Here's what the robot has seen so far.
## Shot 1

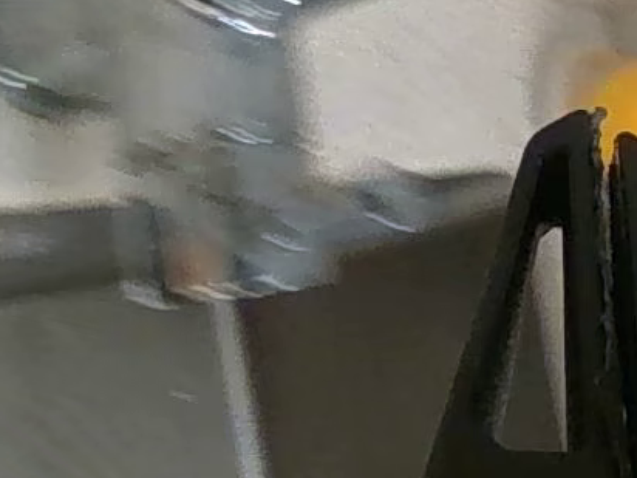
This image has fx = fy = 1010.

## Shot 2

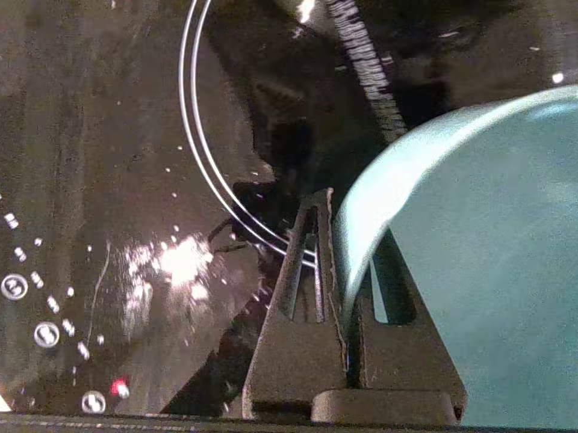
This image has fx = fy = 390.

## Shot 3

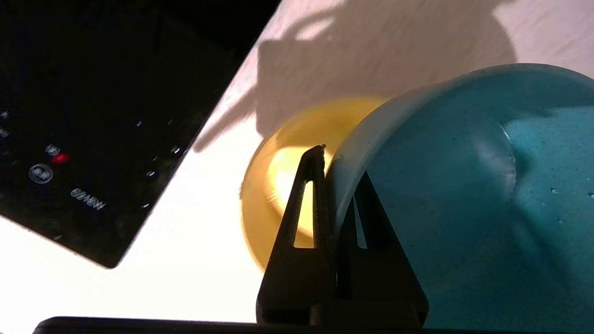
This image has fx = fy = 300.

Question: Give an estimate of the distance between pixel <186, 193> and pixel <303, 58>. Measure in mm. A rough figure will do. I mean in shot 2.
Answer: Approximately 90 millimetres.

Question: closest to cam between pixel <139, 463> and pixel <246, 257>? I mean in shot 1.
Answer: That's pixel <246, 257>.

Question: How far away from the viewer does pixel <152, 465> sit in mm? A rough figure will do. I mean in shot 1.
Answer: The camera is 531 millimetres from pixel <152, 465>.

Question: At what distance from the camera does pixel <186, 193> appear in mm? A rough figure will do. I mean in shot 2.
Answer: 204 millimetres, roughly.

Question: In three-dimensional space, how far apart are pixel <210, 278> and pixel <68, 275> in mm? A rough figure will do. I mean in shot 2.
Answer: Looks like 74 millimetres.

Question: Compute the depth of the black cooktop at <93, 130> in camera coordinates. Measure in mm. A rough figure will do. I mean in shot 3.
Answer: It's roughly 190 millimetres from the lens.

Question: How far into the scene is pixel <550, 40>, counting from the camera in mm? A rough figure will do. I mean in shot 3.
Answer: Pixel <550, 40> sits about 186 millimetres away.

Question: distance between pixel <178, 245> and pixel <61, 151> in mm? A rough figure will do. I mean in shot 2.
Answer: Looks like 74 millimetres.

